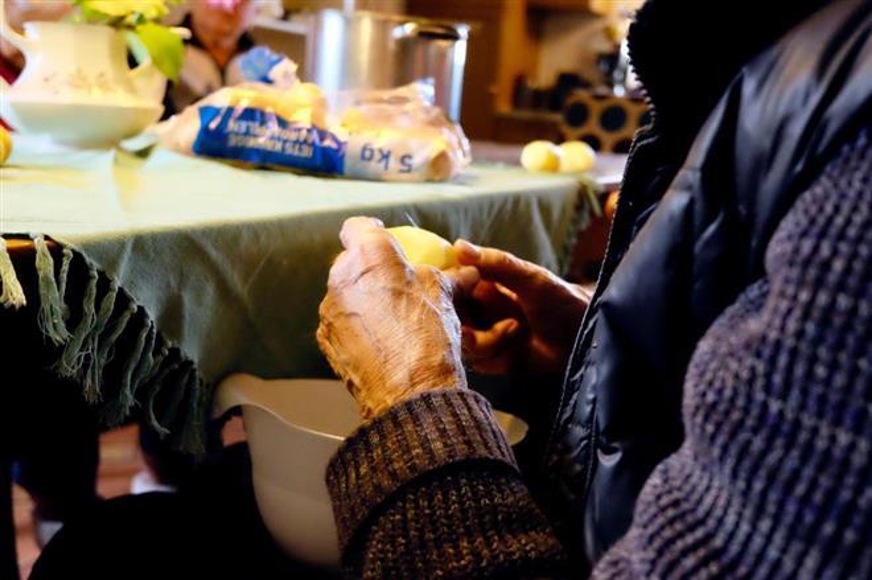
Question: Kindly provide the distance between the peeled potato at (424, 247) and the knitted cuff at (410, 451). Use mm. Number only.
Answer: 259

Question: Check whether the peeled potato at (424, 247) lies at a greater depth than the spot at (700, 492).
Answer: Yes

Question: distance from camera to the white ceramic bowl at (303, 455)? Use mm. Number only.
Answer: 1017

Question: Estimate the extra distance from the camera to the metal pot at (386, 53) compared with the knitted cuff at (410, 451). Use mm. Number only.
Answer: 899

